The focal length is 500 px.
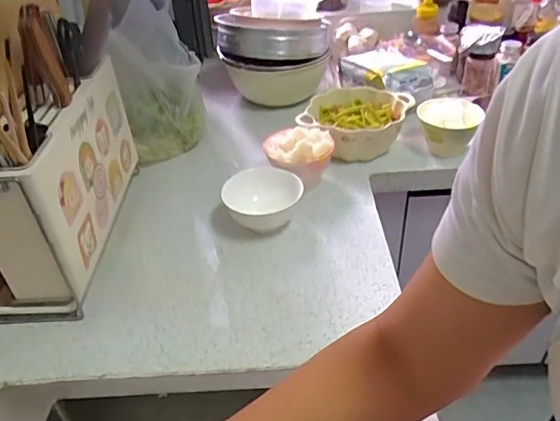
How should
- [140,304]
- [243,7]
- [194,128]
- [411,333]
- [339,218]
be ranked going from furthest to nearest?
[243,7], [194,128], [339,218], [140,304], [411,333]

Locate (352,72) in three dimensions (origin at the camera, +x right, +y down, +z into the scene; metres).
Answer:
(0.164, -0.312, 1.139)

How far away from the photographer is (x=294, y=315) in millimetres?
672

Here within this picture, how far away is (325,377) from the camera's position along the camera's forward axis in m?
0.38

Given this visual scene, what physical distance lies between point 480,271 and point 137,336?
0.50 m

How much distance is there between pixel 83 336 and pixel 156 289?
4.91 inches

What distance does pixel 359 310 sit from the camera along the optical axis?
684 millimetres

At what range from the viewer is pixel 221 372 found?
0.61 metres

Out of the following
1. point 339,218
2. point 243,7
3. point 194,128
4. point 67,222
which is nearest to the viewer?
point 67,222

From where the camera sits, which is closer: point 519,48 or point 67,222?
point 67,222

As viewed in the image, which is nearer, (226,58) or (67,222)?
(67,222)

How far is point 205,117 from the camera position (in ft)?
3.52

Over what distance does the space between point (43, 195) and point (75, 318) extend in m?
0.19

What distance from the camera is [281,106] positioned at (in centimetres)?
114.9

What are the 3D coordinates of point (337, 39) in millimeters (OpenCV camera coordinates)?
(140, -417, 1229)

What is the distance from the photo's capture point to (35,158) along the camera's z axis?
22.27 inches

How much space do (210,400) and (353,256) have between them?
11.53 inches

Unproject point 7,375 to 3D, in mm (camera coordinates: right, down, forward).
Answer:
(-337, 204, 623)

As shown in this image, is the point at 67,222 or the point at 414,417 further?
the point at 67,222

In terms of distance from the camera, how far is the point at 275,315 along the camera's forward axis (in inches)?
26.35

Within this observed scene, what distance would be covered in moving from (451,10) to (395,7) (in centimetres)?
18.5

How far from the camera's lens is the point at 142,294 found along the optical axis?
0.75 metres

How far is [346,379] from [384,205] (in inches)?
27.19
